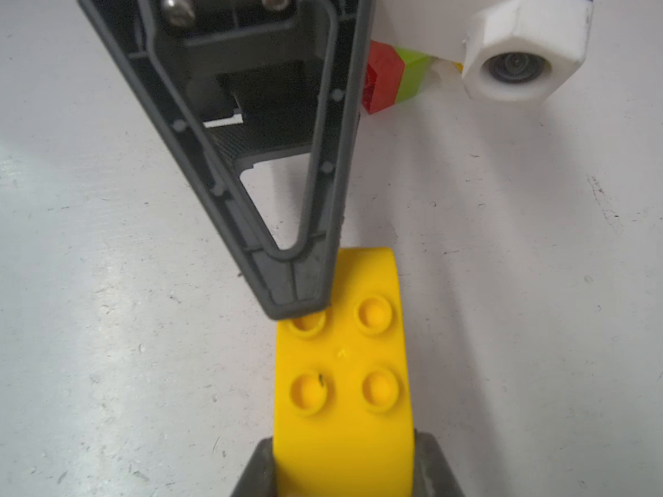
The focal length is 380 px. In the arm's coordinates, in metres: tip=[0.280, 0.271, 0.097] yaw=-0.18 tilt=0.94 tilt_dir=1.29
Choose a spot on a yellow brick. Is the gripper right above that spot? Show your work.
Yellow brick: pixel (343, 393)
Going straight down, the gripper lands at: (331, 453)
Gap right in the picture: about 0.000 m
Gap up in the picture: about 0.012 m
Picture right, in the arm's axes = (cos(yaw), sin(yaw)) = (cos(-0.18), sin(-0.18)) = (0.984, -0.179)
Picture up, in the arm's axes = (-sin(yaw), cos(yaw)) = (0.179, 0.984)
Move = gap right * picture right + gap up * picture up = 0.000 * (0.984, -0.179) + 0.012 * (0.179, 0.984) = (0.002, 0.012) m
Goal = tip + move = (0.280, 0.271) + (0.002, 0.012) = (0.282, 0.283) m
Length of the move = sqrt(0.002^2 + 0.012^2) = 0.012 m
Lined up (within 0.02 m)? 0.012 < 0.02, so yes
